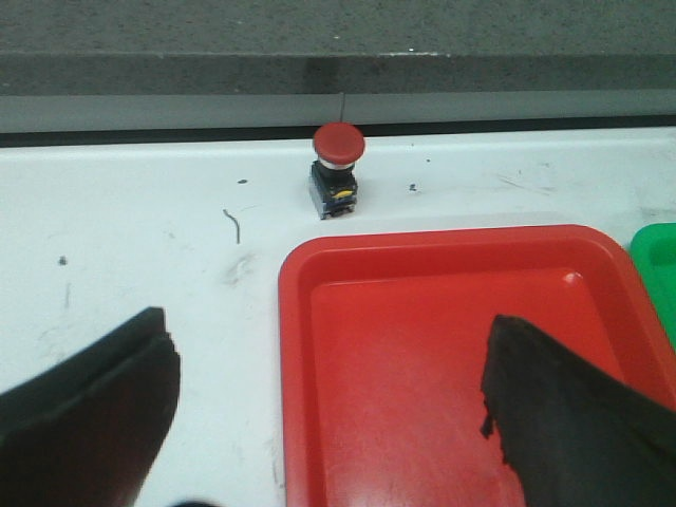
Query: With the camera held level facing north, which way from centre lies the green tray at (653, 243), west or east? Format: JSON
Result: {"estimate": "east"}
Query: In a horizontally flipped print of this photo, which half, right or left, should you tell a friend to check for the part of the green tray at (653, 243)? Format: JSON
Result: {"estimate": "left"}
